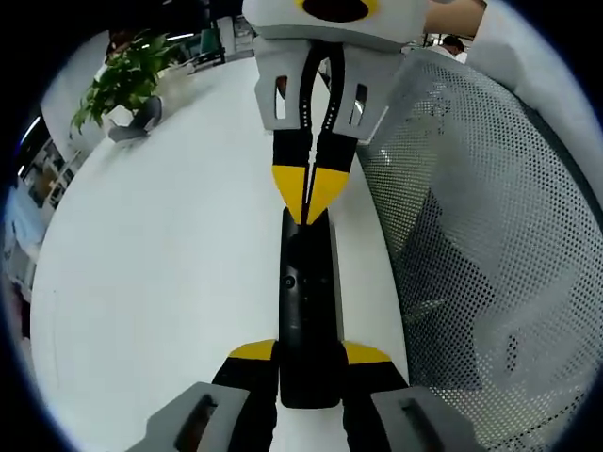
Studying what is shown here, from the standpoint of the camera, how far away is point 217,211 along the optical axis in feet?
0.61

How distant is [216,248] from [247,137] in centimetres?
17.8

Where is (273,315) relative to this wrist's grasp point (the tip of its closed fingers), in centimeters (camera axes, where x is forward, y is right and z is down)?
(1.4, -2.5, 0.4)

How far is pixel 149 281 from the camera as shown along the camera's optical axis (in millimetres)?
148

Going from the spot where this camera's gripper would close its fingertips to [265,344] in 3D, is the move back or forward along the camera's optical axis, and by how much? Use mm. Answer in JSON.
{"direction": "back", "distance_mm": 28}

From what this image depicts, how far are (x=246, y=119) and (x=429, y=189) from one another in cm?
30.0

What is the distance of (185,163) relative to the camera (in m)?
0.23

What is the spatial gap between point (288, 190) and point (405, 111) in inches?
6.88

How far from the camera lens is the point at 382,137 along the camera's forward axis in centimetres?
21.0

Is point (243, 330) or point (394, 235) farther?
point (394, 235)

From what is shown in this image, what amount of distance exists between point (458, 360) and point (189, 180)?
334mm

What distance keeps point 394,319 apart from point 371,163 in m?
0.18

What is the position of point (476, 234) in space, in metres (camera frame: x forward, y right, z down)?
(0.111, 0.123, -0.005)

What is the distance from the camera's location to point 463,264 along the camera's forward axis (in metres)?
0.12

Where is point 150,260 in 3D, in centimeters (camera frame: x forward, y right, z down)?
(15.9, -16.9, 2.0)

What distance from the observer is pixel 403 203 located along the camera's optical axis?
0.18 meters

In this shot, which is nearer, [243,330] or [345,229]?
[243,330]

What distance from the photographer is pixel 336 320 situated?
119 mm

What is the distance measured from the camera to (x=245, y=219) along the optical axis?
179 millimetres

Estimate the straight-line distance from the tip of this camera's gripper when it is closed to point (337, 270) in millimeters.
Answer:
44

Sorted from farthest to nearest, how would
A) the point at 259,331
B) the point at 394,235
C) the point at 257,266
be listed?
the point at 394,235
the point at 257,266
the point at 259,331

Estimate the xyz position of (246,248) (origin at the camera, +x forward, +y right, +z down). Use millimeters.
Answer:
(165, -56, 5)

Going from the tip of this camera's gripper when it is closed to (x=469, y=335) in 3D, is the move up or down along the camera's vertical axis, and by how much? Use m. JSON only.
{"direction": "down", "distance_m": 0.019}

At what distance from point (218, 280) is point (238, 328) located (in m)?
0.04

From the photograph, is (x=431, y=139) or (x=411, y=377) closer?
(x=411, y=377)

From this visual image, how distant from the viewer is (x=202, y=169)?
0.720 ft

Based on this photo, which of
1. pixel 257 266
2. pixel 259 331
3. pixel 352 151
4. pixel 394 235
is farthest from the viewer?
pixel 394 235
